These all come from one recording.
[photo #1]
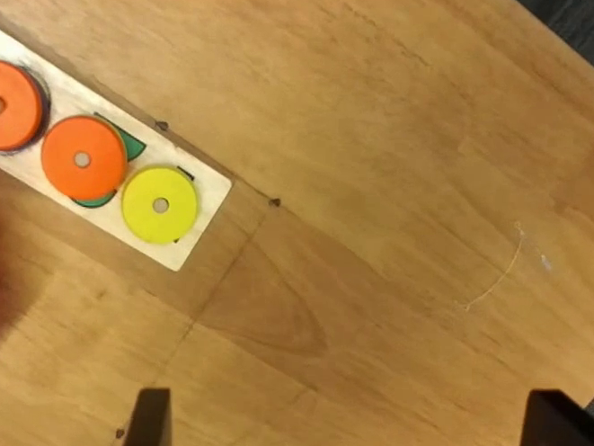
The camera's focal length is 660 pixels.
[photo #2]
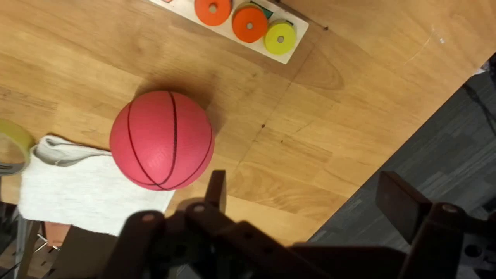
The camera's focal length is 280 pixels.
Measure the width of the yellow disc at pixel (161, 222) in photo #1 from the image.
3.7 cm.
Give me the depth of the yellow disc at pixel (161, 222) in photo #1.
31.4 cm.
